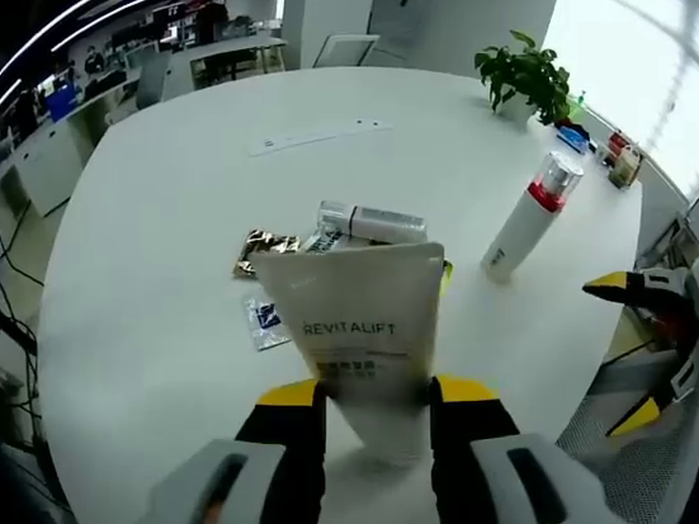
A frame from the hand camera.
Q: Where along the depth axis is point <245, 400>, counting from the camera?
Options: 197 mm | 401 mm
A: 197 mm
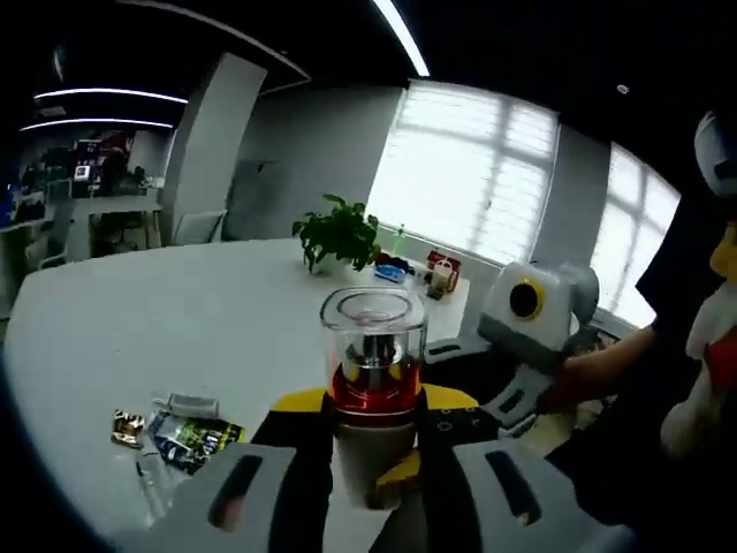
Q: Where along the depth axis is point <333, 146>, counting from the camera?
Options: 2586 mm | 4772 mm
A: 2586 mm
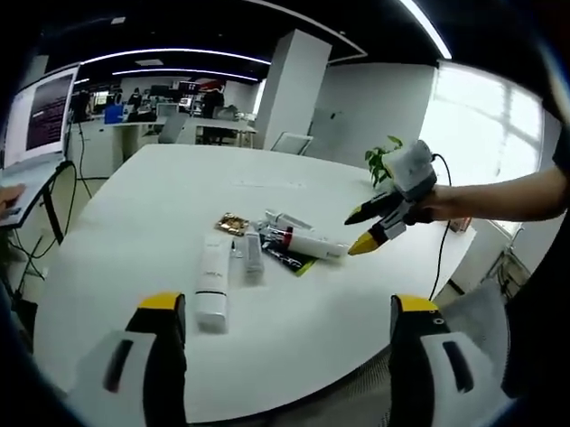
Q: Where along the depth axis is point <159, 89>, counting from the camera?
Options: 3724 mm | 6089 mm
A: 3724 mm
